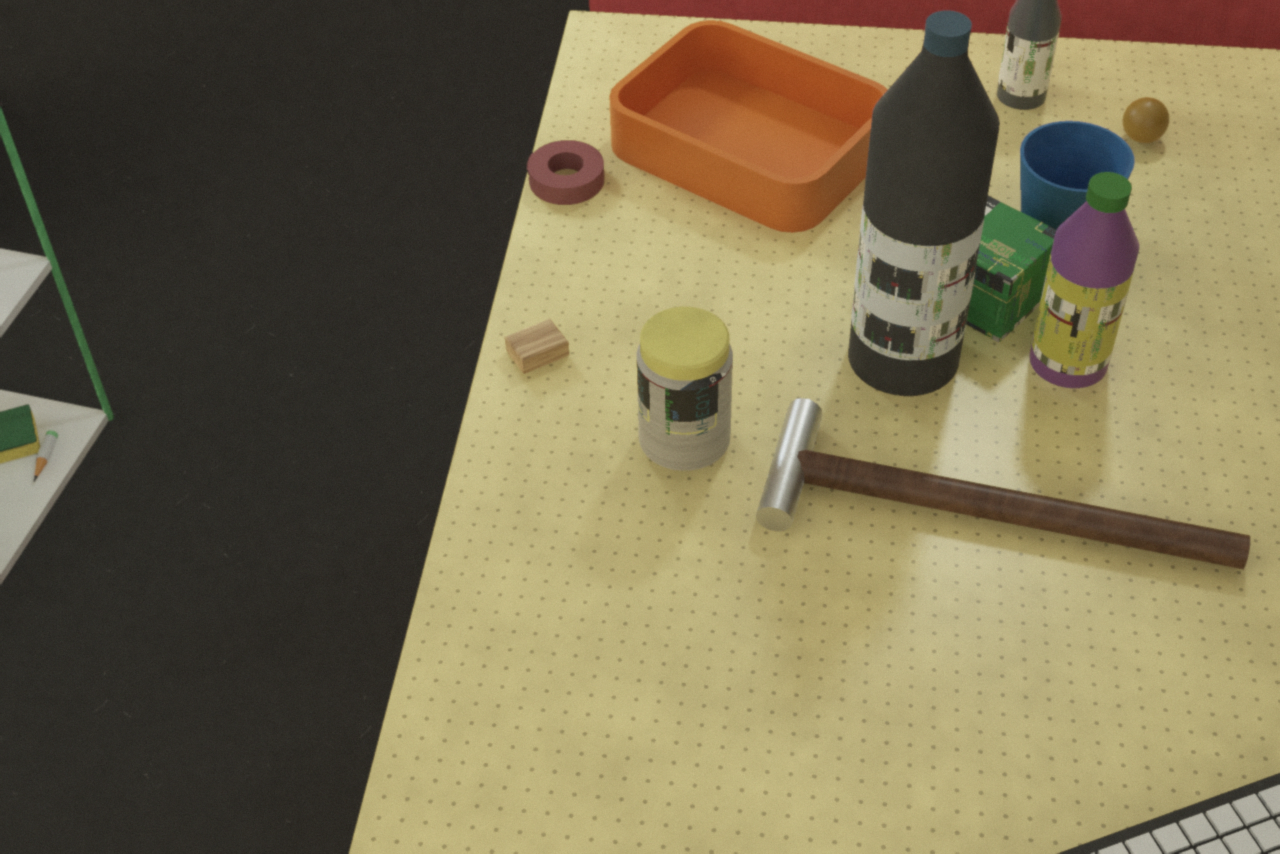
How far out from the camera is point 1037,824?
1067 mm

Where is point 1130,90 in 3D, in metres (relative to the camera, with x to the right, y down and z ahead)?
(0.455, -0.312, 1.575)

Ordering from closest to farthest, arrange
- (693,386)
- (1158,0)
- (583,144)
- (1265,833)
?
(1265,833), (693,386), (583,144), (1158,0)

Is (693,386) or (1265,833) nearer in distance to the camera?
(1265,833)

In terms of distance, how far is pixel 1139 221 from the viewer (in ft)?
4.760

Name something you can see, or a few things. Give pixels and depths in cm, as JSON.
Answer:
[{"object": "block", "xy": [537, 346], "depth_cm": 133.7}, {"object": "bottle", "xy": [922, 216], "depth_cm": 118.4}]

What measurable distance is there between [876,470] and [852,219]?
1.012 ft

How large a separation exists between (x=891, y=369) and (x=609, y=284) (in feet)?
0.837

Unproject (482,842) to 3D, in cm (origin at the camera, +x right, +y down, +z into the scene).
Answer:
(-9.9, 26.1, 106.6)

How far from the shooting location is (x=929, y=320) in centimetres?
125.8

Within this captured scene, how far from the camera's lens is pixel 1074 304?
1.259 metres

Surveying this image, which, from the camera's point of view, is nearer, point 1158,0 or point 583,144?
point 583,144

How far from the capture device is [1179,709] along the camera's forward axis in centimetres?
112.2

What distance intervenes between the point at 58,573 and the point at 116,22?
127.6 cm

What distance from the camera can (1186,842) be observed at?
40.87 inches

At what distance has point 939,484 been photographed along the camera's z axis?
4.015ft

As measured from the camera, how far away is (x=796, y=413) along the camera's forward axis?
1273 mm

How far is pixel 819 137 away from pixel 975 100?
0.398m
